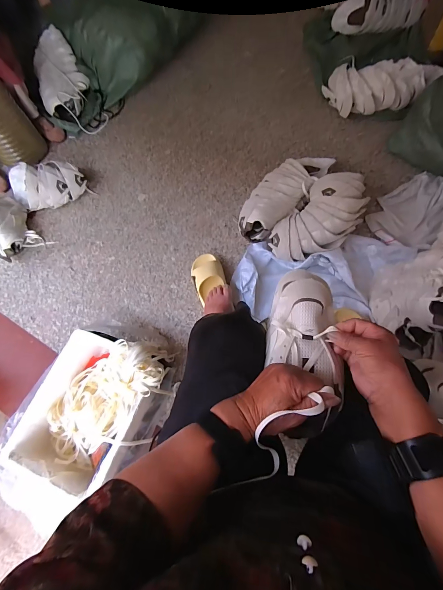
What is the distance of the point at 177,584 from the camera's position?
18.3 cm

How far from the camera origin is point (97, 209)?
3.597 ft

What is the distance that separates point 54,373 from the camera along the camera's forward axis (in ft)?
2.375

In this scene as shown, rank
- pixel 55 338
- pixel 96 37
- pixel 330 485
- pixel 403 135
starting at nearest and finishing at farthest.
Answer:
pixel 330 485 → pixel 55 338 → pixel 403 135 → pixel 96 37

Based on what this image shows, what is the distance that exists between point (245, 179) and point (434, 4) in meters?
1.103

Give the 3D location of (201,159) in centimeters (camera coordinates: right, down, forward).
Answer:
(-8.3, -55.8, 116.6)

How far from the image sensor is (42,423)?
2.324 feet

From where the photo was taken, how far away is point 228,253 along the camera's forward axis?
99.4 centimetres

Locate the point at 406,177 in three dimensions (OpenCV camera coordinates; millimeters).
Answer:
(703, -447, 1076)

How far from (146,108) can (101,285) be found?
88.0 centimetres

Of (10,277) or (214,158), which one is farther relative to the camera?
(214,158)

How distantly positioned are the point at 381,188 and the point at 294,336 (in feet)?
3.013

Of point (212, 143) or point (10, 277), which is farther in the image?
point (212, 143)

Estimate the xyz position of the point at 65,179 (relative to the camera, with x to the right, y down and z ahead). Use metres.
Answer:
(-0.563, -0.416, 1.023)

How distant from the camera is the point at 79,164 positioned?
1.177 meters

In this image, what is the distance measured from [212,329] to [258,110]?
1.198 m

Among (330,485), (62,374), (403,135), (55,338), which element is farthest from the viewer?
(403,135)

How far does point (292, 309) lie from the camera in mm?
427

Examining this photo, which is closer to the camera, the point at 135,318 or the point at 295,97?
the point at 135,318

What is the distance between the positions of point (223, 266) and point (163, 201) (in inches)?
14.69

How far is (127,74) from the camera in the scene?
1.264 meters

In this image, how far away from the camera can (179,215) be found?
41.85 inches

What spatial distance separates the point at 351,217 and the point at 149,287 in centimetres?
68.5
